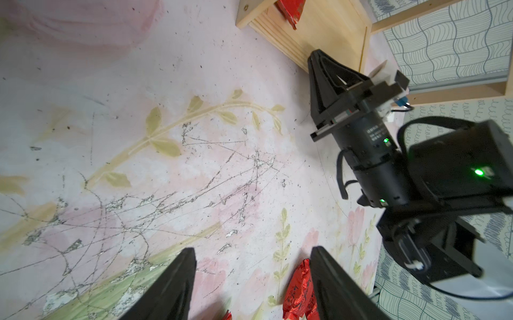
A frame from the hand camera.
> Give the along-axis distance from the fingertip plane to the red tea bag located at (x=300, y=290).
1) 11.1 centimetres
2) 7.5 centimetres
1)
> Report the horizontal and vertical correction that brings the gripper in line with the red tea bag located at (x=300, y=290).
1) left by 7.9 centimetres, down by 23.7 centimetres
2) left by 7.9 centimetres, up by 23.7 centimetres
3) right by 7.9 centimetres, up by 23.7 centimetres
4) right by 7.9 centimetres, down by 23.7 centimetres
4)
